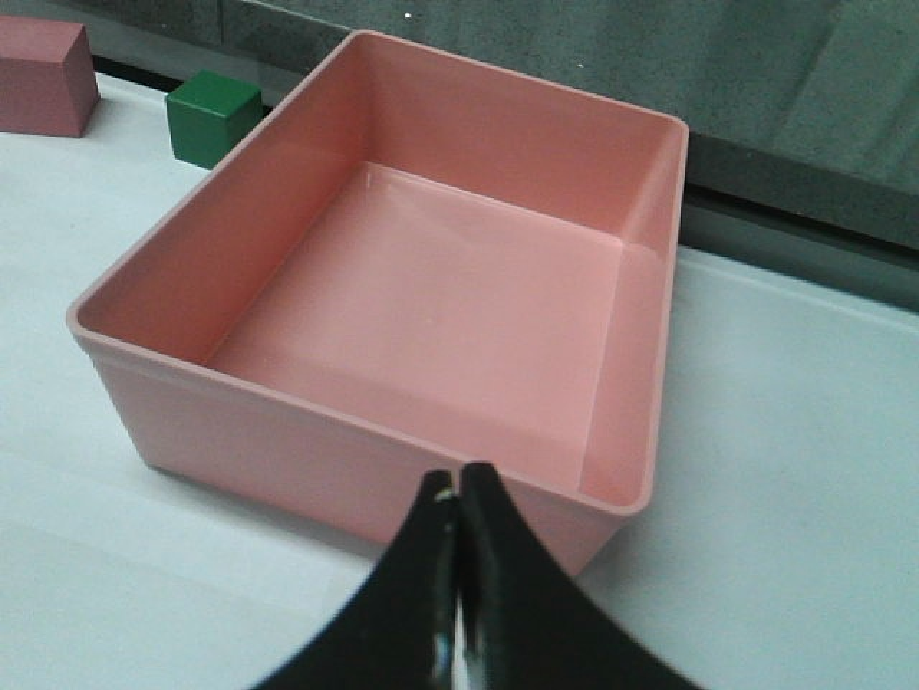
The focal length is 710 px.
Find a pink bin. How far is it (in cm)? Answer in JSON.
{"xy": [417, 279], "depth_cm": 47.2}
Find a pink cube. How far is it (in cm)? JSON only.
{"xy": [49, 94], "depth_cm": 49.8}
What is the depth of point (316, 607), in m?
0.32
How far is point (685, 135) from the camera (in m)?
0.47
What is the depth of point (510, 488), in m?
0.27
